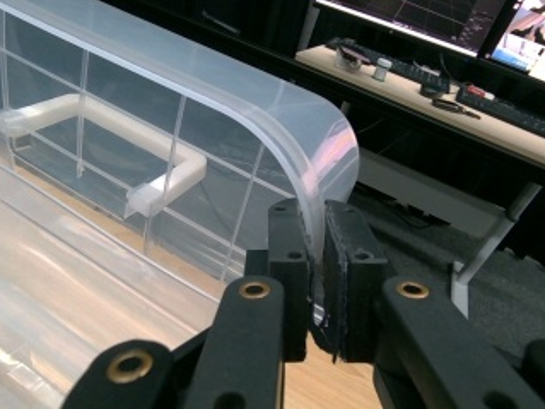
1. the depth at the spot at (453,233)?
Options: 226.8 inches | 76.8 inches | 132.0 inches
76.8 inches
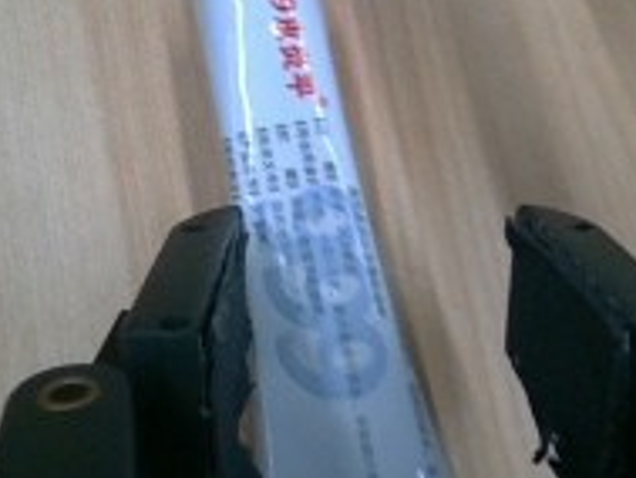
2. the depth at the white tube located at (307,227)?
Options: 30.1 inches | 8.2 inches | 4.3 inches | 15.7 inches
4.3 inches
